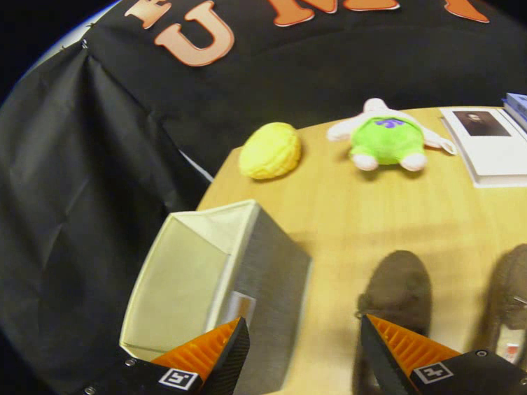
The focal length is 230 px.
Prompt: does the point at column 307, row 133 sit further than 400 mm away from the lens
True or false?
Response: True.

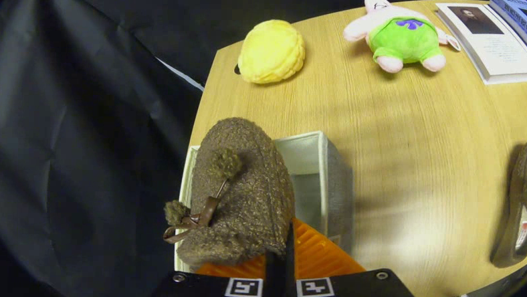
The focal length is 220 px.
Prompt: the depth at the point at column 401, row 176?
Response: 290 mm.

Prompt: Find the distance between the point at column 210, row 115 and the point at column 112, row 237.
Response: 611 mm.

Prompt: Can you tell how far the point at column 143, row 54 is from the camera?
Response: 739 mm.

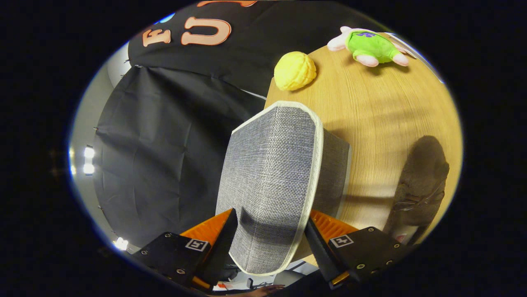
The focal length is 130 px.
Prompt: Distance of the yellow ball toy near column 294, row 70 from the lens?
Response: 322 mm.

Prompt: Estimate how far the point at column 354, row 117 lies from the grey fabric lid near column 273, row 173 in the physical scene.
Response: 240 mm.

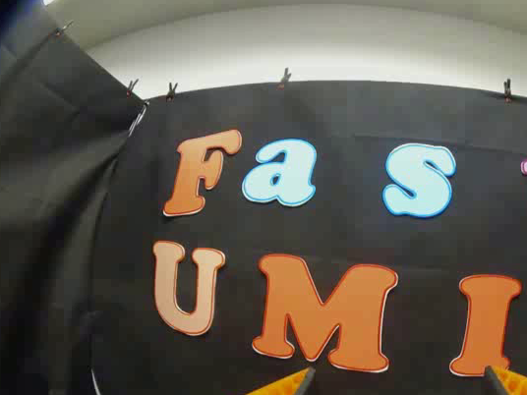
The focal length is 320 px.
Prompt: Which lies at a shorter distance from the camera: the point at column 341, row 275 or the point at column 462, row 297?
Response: The point at column 462, row 297.

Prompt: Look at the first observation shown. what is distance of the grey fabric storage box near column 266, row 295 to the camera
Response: 241 mm.

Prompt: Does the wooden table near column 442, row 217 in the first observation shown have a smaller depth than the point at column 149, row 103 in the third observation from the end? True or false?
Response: True.

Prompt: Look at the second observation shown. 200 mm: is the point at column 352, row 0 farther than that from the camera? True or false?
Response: True.

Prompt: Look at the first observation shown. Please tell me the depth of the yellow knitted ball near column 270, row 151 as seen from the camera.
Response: 505 mm.

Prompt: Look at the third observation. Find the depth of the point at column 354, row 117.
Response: 236 mm.

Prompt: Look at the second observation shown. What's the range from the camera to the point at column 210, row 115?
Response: 574 mm.

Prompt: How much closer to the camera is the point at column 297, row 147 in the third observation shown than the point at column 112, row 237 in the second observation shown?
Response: 456 mm.

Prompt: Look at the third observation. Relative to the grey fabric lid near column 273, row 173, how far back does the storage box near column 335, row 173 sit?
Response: 68 mm.

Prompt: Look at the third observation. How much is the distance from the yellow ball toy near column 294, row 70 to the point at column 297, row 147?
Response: 345 mm.

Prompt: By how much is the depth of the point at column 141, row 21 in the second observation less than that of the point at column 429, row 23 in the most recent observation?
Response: 634 mm.

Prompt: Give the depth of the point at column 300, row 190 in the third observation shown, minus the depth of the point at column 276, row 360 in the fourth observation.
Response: -625 mm.

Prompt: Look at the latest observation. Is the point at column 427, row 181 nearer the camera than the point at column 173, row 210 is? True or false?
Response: True.

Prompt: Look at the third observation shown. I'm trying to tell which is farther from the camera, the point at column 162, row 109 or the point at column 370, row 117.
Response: The point at column 162, row 109.

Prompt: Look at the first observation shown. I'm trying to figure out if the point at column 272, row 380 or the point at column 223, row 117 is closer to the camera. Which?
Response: The point at column 272, row 380.

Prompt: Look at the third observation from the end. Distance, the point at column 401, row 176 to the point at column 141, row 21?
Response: 976 mm.

